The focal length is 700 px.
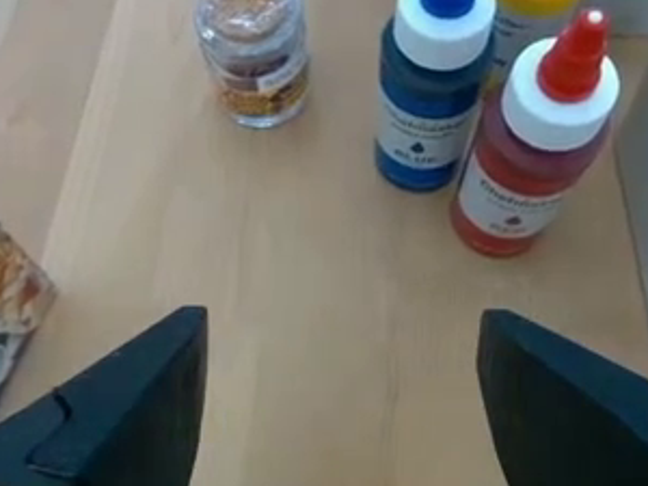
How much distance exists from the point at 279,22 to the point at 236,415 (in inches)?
5.52

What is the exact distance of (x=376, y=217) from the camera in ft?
0.901

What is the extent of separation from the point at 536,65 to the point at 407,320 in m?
0.110

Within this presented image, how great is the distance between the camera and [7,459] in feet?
0.195

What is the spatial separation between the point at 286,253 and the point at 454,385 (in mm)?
78

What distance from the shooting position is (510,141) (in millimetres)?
198

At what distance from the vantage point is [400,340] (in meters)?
0.259

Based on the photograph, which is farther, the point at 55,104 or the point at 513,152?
the point at 55,104

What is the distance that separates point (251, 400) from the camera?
252 mm

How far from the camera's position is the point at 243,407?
0.826 feet

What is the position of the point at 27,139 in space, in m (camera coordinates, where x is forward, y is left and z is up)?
(0.290, 0.127, 0.044)

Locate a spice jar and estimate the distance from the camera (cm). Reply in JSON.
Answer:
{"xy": [253, 37], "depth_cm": 24.0}

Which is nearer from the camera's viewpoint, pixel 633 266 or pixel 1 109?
pixel 633 266

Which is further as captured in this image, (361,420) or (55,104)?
(55,104)

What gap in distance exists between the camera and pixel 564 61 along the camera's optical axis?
173 mm

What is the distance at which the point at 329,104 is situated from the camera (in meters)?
0.292

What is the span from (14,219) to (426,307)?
16.8 centimetres

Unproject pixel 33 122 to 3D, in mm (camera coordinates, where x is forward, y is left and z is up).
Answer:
(292, 126, 52)
